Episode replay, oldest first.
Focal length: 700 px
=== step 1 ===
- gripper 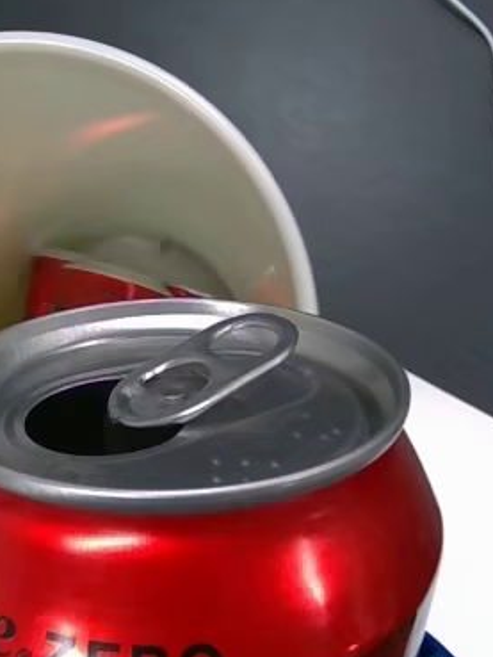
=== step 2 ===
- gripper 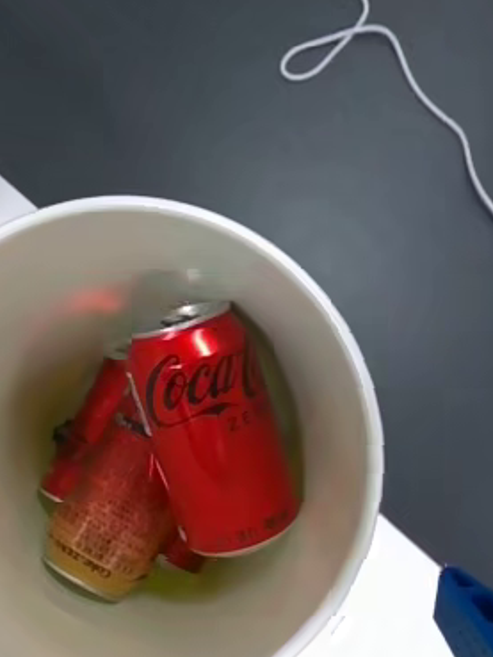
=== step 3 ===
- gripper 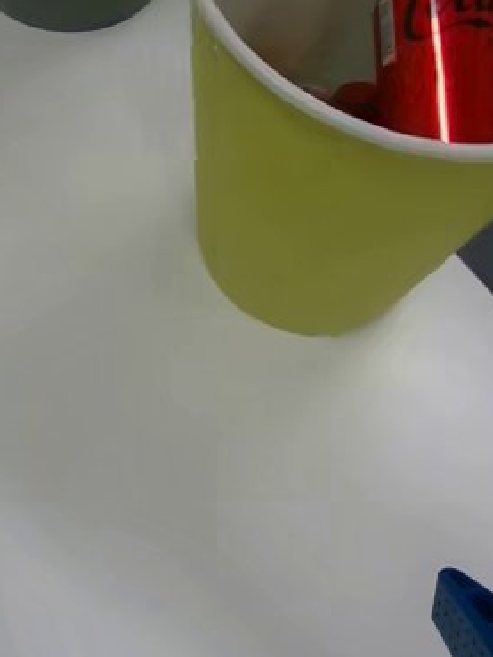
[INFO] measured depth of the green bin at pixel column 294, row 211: 33.4 cm
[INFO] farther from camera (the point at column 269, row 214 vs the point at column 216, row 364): the point at column 216, row 364
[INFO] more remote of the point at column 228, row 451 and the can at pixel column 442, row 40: the point at column 228, row 451
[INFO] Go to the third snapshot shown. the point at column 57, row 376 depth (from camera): 44.2 cm
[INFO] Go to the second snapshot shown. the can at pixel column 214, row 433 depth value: 32.9 cm
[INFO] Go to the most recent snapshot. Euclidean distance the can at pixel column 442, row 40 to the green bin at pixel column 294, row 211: 11.5 cm
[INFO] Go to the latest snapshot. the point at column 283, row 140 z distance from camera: 28.9 cm
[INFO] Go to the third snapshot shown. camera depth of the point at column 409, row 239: 33.4 cm
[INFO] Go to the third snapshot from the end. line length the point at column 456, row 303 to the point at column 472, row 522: 75.2 cm
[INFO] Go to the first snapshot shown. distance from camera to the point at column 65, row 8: 121.0 cm
